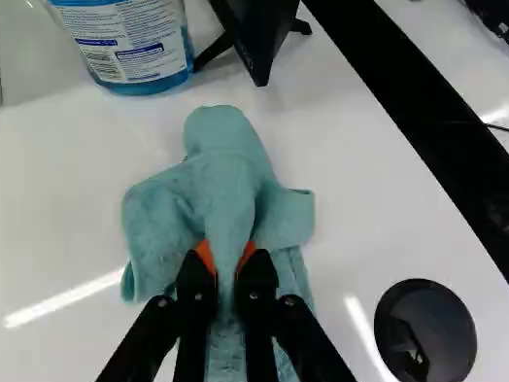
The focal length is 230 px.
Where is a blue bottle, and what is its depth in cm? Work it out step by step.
Position in the image: (135, 51)
Edge pixels: (71, 34), (184, 18)
Apparent span = √((184 − 71)² + (34 − 18)²) = 114 px
True span ≈ 9.5 cm
Depth = focal length × true span / apparent span = 230 × 9.5 / 114 = 19.2 cm
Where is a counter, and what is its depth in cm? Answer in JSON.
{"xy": [34, 195], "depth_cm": 22.8}
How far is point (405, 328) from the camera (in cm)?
19.0
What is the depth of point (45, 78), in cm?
26.9
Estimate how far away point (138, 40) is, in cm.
19.8
